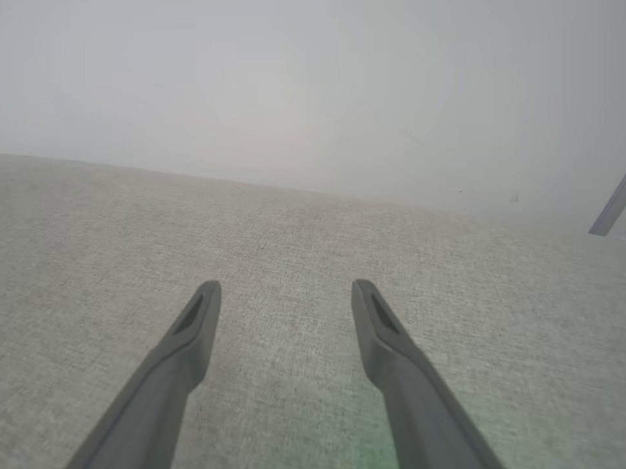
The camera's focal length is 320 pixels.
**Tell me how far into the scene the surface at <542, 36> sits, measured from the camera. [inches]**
Roughly 12.8 in.

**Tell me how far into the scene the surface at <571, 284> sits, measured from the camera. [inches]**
Roughly 8.2 in.

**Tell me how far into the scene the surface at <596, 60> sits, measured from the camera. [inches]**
Roughly 13.0 in.

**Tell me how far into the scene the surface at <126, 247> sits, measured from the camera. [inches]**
Roughly 7.4 in.

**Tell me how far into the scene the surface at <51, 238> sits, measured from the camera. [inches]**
Roughly 7.5 in.

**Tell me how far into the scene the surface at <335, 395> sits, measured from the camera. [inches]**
Roughly 5.1 in.

